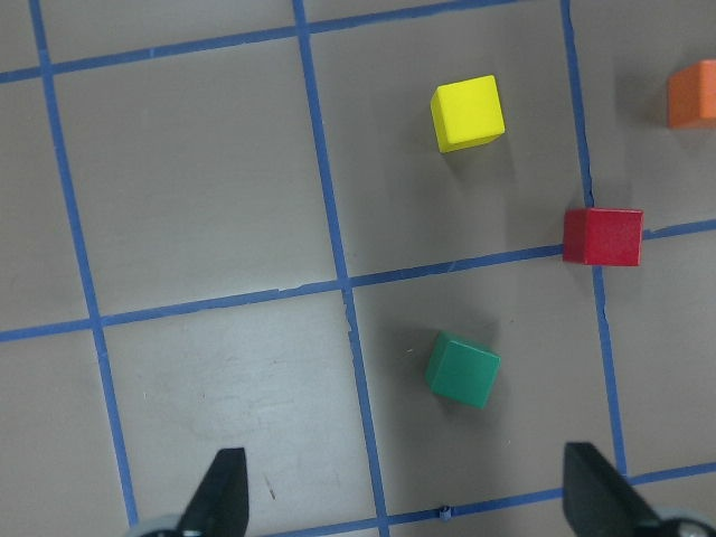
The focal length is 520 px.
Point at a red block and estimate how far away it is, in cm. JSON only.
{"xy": [600, 235], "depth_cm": 44.7}
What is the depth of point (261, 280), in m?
0.49
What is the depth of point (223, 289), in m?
0.49
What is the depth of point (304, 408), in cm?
50.2
